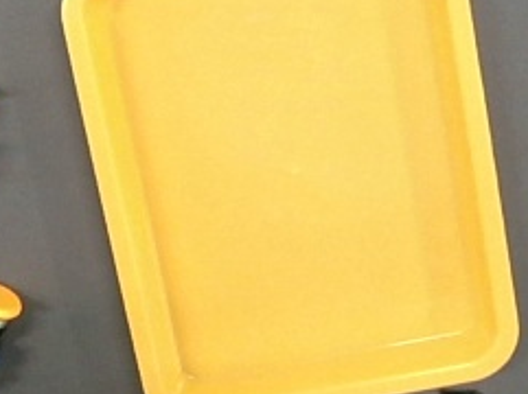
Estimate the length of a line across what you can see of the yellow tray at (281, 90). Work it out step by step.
Real span: about 26.4 cm
Opposite edges: (100, 198), (487, 132)
Span in pixels = sqrt((487 - 100)^2 + (198 - 132)^2) = 393 px
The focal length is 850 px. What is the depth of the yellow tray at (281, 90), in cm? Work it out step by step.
Distance = focal length * real span / span in pixels = 850 * 26.4 / 393 = 57.1 cm
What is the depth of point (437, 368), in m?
0.592
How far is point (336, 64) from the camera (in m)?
0.587
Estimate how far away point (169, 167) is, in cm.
60.0
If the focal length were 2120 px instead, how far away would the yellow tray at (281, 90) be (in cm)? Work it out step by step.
Distance = focal length * real span / span in pixels = 2120 * 26.4 / 393 = 142.4 cm
